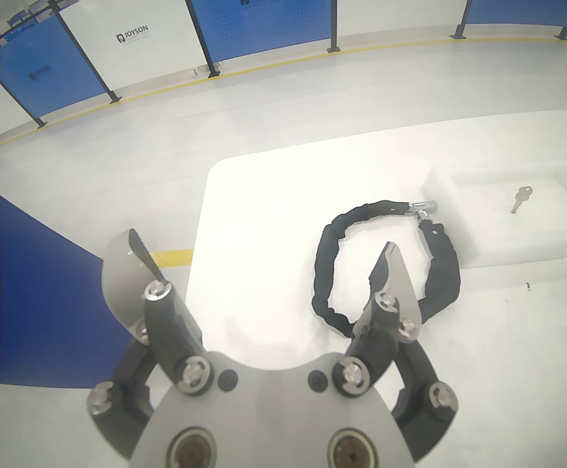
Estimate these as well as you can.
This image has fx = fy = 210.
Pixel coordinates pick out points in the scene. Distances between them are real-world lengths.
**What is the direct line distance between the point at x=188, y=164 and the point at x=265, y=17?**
1.91 meters

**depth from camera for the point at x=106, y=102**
2.62 meters

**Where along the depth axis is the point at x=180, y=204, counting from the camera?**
1.40 meters

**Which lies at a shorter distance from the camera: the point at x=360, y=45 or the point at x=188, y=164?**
the point at x=188, y=164

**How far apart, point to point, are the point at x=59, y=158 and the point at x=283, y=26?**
2.80 meters

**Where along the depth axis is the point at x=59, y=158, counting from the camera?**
2.09 meters

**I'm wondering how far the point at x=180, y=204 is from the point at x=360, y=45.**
2.75 meters

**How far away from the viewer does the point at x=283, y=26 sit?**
2.19 meters

